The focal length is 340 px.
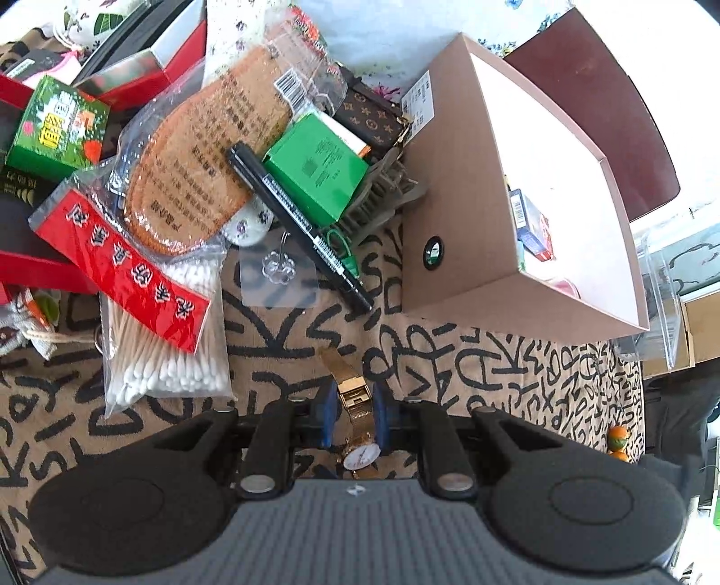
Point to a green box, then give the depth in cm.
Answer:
(315,167), 20.0 cm

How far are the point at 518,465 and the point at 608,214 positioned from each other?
1.472 feet

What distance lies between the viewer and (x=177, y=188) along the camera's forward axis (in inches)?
5.85

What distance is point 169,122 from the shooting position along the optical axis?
137mm

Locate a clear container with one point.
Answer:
(662,279)

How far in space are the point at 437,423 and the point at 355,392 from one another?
0.056 meters

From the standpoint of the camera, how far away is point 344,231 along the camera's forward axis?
230 millimetres

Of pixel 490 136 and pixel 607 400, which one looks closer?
pixel 490 136

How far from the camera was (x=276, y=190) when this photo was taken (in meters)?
0.181

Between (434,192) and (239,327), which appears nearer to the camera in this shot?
(239,327)

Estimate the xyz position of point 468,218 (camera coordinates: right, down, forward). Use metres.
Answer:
(0.073, -0.056, 0.202)

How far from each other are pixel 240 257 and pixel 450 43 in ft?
0.929

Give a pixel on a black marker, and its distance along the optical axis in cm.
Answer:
(297, 221), 19.3 cm

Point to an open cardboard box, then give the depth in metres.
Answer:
(455,216), 0.216 metres

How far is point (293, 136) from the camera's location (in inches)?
7.53

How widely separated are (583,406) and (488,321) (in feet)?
0.807

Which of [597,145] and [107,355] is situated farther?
[597,145]

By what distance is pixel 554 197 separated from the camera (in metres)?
0.432

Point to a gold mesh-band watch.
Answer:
(353, 401)

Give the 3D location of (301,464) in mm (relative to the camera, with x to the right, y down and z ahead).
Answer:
(-33, 98, 189)

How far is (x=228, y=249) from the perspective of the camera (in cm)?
19.7

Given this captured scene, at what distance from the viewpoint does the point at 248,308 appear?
202 millimetres
